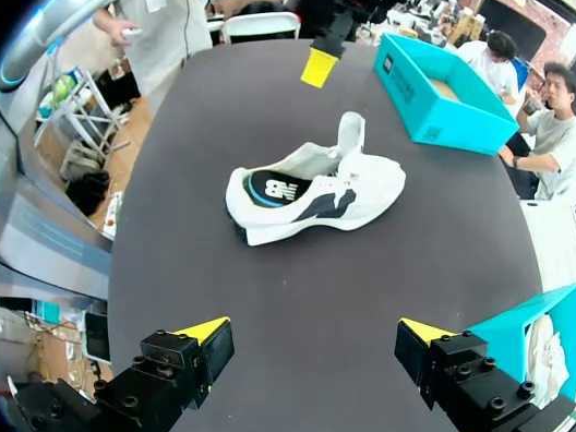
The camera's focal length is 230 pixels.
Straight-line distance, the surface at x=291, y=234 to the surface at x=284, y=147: 185 millimeters.
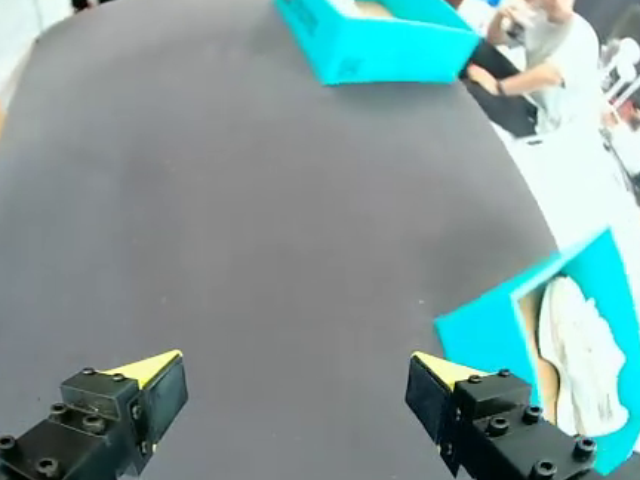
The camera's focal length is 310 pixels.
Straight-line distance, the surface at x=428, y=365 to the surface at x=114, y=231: 377 millimeters.
